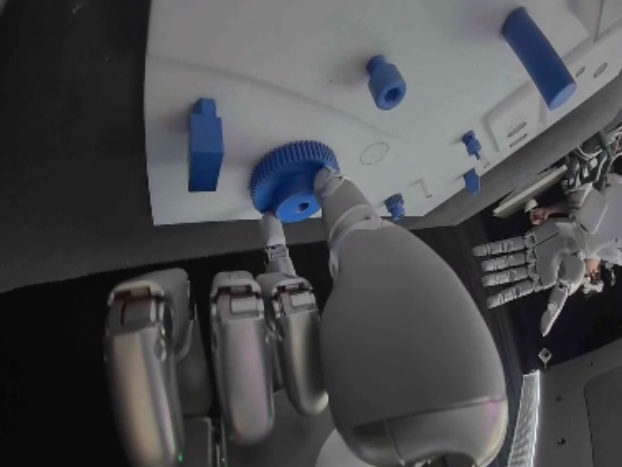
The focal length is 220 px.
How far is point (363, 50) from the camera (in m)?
0.07
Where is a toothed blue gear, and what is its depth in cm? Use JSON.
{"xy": [282, 180], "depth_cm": 12.9}
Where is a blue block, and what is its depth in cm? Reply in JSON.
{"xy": [207, 142], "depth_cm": 7.1}
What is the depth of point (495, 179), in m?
0.36
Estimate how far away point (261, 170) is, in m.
0.12
